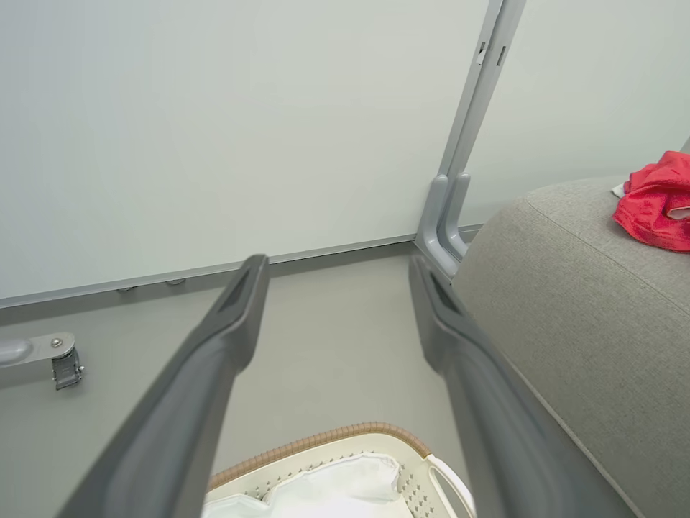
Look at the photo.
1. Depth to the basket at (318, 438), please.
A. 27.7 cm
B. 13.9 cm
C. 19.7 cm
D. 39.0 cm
D.
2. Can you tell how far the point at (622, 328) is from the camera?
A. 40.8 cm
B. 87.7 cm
A.
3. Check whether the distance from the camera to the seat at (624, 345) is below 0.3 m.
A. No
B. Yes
A.
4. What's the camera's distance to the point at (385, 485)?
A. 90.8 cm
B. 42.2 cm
B.
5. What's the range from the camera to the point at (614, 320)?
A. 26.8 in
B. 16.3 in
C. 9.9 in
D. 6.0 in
B.
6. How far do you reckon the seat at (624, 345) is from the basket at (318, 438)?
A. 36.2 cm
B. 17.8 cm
A.
